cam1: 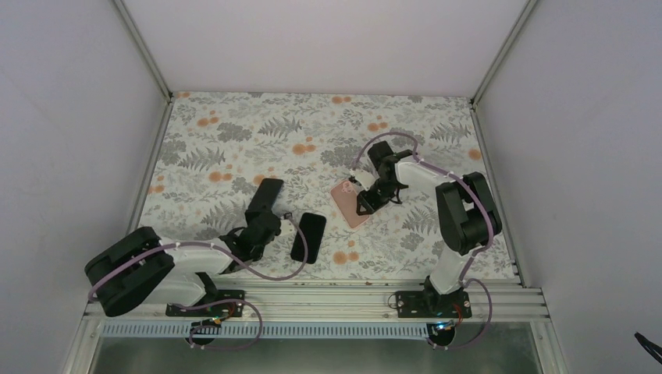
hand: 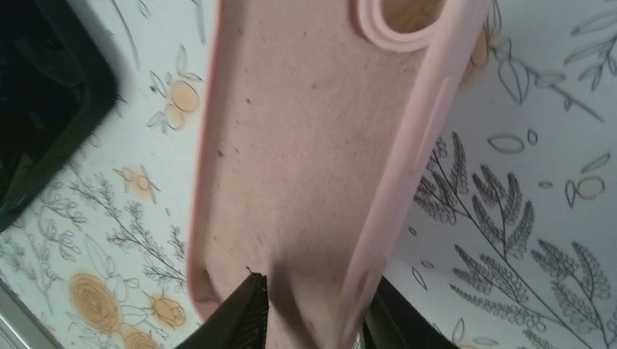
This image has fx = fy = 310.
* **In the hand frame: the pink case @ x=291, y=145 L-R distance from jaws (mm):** 8 to the left
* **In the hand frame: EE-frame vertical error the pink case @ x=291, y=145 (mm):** 39 up
